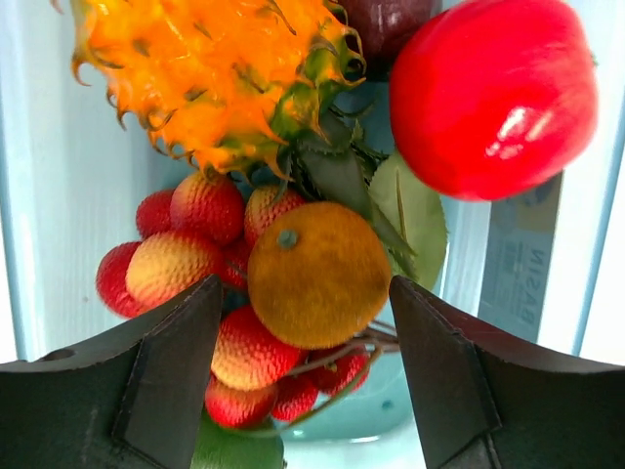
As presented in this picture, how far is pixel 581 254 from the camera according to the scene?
173 millimetres

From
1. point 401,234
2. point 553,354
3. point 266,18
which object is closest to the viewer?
point 553,354

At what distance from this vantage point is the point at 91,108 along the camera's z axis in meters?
0.220

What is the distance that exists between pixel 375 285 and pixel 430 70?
3.39 inches

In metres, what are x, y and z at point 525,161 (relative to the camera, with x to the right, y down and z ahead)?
(0.082, -0.030, 0.146)

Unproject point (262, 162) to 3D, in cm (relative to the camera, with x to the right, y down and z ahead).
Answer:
(-2.3, -3.4, 17.0)

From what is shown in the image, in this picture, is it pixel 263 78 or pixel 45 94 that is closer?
pixel 263 78

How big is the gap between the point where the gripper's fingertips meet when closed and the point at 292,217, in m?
0.028

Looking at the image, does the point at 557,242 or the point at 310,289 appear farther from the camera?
the point at 557,242

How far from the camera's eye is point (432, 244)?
19.3 centimetres

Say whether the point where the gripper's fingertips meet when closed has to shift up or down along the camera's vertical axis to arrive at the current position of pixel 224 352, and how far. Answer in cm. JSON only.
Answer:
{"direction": "down", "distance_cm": 3.1}

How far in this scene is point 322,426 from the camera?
0.891 ft

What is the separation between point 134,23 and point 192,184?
0.256 feet

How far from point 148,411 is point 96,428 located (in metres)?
0.020

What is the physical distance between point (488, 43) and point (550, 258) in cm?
10.4

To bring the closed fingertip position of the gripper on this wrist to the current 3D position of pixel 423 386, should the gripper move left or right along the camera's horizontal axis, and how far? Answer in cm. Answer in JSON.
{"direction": "right", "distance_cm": 3.4}

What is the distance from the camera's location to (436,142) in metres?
0.153

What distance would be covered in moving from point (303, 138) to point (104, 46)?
80mm

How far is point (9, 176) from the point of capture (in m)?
0.225

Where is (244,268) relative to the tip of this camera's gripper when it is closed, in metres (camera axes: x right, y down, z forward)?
(-0.033, -0.004, 0.042)

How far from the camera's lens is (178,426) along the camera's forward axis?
100 mm

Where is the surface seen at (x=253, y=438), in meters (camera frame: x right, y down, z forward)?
(-0.034, 0.113, 0.213)

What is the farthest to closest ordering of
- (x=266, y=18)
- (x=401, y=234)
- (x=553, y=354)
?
(x=401, y=234)
(x=266, y=18)
(x=553, y=354)

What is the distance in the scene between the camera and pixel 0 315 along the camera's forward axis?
24.2cm

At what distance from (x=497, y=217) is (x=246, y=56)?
0.529 feet

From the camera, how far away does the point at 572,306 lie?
7.00 inches
